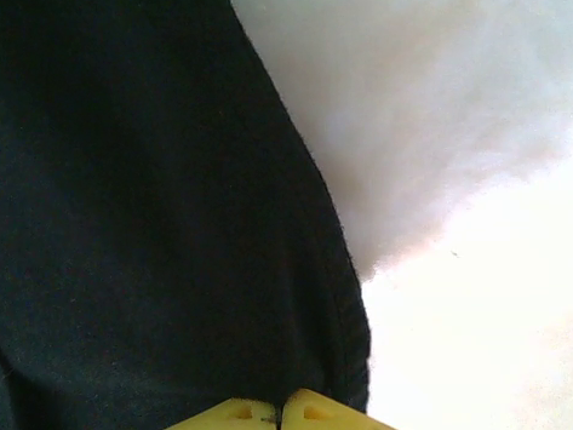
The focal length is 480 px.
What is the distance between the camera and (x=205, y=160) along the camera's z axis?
0.102m

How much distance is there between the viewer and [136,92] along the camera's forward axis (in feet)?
0.325

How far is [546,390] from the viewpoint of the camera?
4.78 inches

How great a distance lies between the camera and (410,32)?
3.74 inches

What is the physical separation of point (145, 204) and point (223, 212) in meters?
0.018

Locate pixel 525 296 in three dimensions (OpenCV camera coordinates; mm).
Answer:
(57, 19, 113)

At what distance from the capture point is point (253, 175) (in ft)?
0.339

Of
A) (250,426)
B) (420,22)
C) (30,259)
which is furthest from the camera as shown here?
(30,259)

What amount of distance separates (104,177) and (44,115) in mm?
18

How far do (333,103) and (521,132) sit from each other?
3.9cm

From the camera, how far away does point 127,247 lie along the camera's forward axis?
0.108 m

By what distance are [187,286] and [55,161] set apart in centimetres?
4.0

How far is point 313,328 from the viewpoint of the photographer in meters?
0.112

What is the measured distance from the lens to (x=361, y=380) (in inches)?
4.73

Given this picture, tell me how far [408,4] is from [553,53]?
30 millimetres

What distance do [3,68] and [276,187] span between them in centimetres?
6.2

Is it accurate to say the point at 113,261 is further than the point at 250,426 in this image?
Yes

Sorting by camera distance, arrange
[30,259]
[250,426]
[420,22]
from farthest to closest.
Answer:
1. [30,259]
2. [420,22]
3. [250,426]

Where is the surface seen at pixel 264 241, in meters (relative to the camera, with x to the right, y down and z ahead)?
(-0.005, 0.006, 0.107)

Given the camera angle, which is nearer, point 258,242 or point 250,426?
point 250,426

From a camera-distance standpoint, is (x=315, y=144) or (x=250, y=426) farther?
(x=315, y=144)

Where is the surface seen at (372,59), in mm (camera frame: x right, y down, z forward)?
(17, -31, 97)

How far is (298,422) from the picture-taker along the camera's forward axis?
75 mm
